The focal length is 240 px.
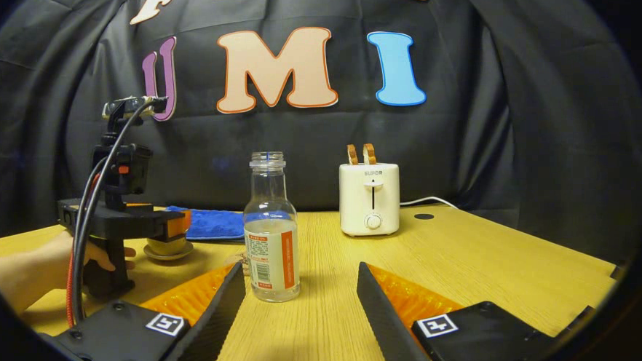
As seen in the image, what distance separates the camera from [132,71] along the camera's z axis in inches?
22.61

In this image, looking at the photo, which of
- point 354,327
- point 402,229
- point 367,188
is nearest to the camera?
point 354,327

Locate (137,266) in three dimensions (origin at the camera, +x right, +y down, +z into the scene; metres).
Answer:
(-0.291, 0.167, 0.264)

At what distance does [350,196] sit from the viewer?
45.7 centimetres

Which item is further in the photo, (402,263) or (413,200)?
(413,200)

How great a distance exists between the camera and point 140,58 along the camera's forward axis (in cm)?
56.7

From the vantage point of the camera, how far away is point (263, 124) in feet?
2.064

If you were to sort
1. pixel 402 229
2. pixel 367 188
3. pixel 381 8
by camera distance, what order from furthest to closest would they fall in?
pixel 381 8, pixel 402 229, pixel 367 188

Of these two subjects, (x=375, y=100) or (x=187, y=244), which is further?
(x=375, y=100)

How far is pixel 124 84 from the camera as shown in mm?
581

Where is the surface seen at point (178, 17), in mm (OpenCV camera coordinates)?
(-541, -705, 553)

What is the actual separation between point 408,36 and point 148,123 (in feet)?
3.058

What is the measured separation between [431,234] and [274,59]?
65.4 centimetres

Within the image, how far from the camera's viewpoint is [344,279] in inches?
11.51

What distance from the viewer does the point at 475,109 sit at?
592mm

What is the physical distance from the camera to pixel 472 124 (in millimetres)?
602

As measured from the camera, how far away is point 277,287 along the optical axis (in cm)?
22.7

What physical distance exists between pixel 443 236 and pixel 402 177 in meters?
0.278

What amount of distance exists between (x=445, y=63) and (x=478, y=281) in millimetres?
694

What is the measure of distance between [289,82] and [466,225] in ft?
2.050

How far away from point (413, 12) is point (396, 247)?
831 millimetres

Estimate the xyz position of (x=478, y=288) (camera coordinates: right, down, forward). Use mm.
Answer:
(197, 155, 210)
